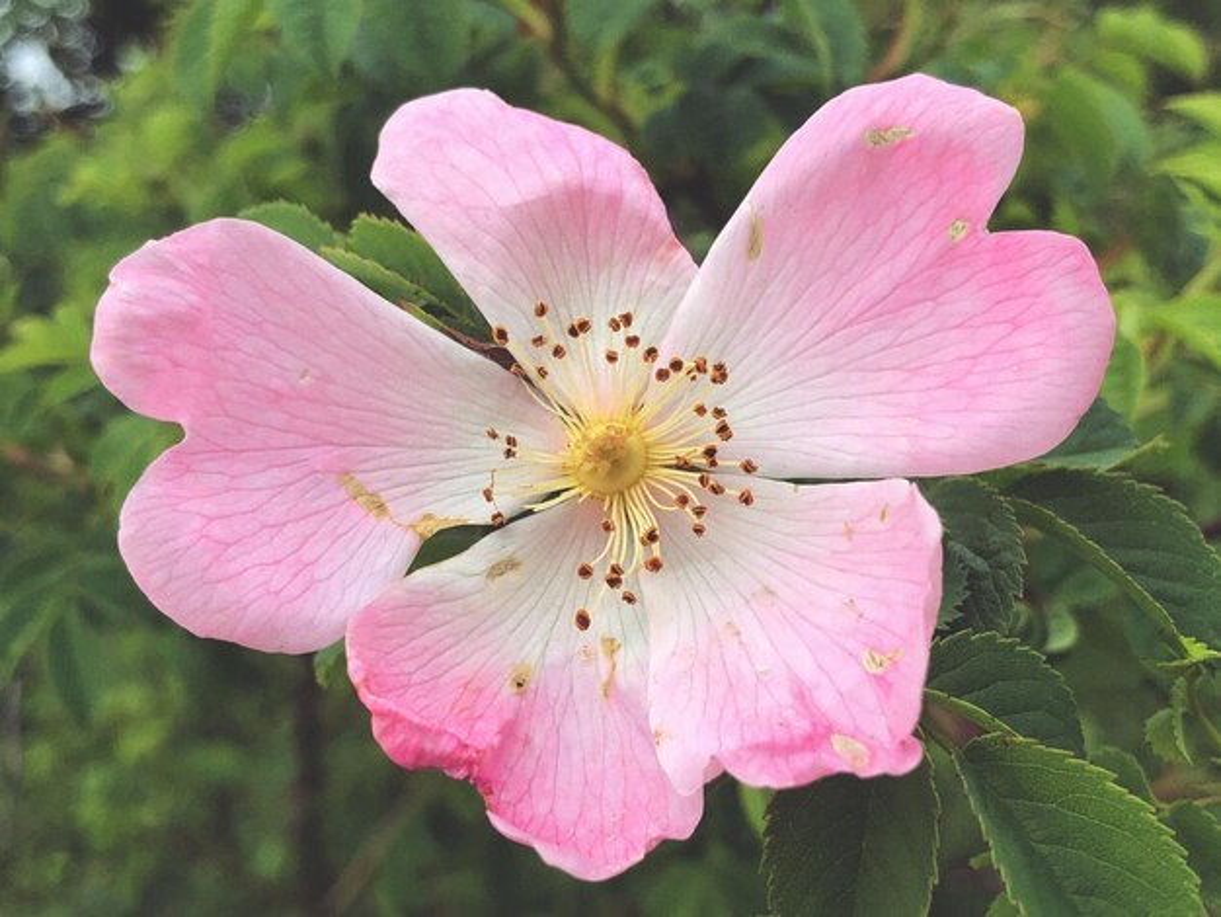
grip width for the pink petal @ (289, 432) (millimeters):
19
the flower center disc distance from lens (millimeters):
98
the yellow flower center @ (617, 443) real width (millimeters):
14
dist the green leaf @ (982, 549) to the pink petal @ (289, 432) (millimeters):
33
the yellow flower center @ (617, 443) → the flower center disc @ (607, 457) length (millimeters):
1
